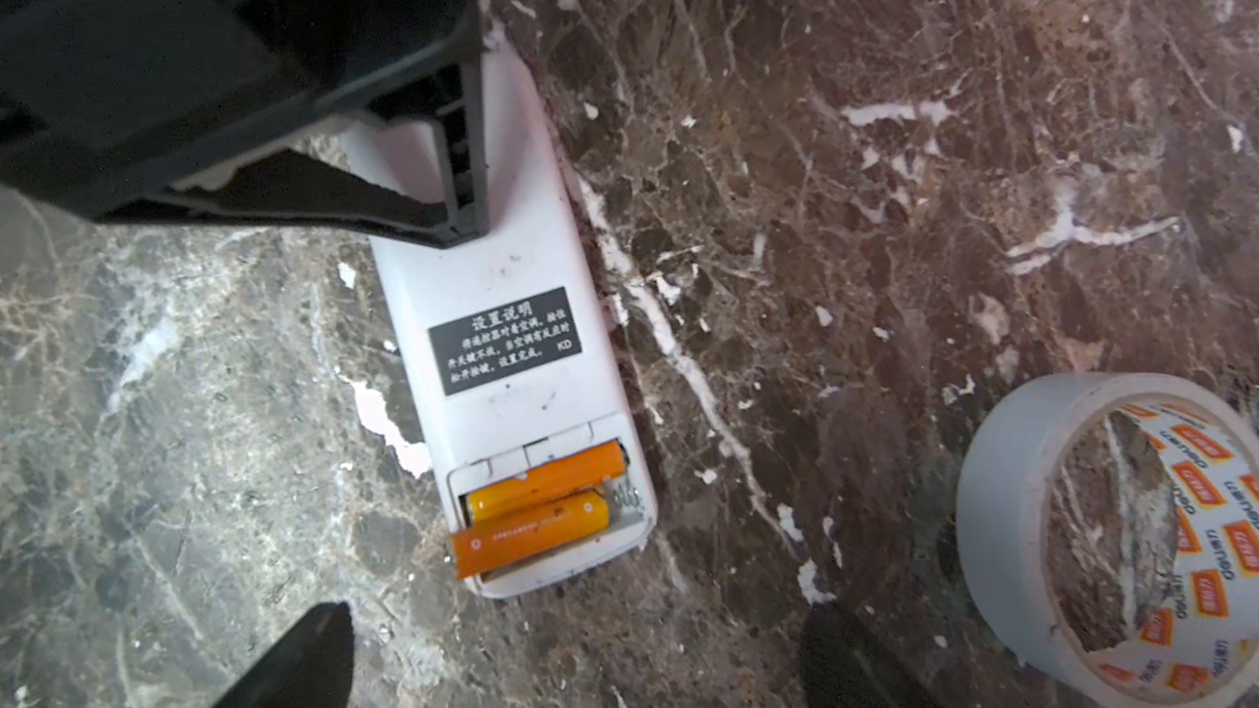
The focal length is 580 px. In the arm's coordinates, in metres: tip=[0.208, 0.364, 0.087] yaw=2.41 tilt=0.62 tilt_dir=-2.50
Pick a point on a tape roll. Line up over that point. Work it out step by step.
Tape roll: at (1194, 656)
Where the gripper would land: (536, 550)
Gap right in the image ≈ 0.198 m
Gap up in the image ≈ -0.037 m
Image right, in the arm's axes = (cos(yaw), sin(yaw)) = (cos(2.41), sin(2.41)) = (-0.744, 0.668)
Image up, in the arm's axes = (-sin(yaw), cos(yaw)) = (-0.668, -0.744)
Move = gap right * image right + gap up * image up = 0.198 * (-0.744, 0.668) + (-0.037) * (-0.668, -0.744) = (-0.123, 0.160) m
Goal = tip + move = (0.208, 0.364) + (-0.123, 0.160) = (0.085, 0.524) m
Length of the move = sqrt((-0.123)^2 + 0.160^2) = 0.202 m
Already lined up (within 0.02 m)? 0.202 >= 0.02, so no
